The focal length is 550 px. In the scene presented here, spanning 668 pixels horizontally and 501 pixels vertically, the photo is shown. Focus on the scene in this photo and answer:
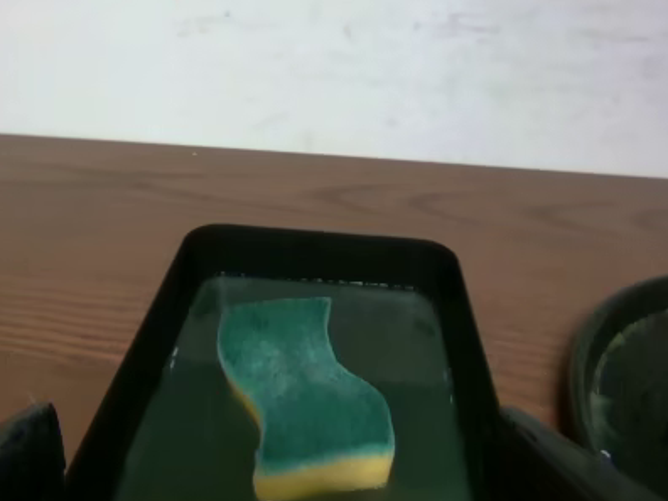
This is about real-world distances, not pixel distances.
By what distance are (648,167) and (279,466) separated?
53.7cm

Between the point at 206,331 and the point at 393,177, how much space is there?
291 millimetres

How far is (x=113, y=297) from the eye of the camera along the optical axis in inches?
14.62

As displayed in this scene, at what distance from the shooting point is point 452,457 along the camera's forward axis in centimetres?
28.6

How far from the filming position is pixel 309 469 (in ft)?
0.800

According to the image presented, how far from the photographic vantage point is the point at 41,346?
0.325 metres

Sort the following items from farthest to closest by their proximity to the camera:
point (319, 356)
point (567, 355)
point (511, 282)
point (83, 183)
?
point (83, 183) → point (511, 282) → point (567, 355) → point (319, 356)

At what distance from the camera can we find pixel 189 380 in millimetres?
314

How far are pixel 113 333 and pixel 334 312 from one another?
0.480 ft

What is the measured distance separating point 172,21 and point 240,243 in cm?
28.3

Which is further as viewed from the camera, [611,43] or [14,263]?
[611,43]

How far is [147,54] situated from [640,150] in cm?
51.8

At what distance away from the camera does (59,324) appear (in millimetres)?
344

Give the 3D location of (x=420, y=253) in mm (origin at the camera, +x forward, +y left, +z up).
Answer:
(383, -58, -2)

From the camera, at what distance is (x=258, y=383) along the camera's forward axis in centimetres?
28.2

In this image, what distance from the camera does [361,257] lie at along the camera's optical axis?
0.389 meters

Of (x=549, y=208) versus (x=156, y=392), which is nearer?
(x=156, y=392)

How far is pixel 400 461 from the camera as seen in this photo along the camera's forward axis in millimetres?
281

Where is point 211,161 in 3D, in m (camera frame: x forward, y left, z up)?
(0.574, 0.131, 0.096)

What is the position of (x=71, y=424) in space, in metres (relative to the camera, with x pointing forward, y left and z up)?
(0.279, 0.140, -0.093)

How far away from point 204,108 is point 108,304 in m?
0.286

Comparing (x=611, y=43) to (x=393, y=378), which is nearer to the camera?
(x=393, y=378)

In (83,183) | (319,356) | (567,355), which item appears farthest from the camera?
(83,183)
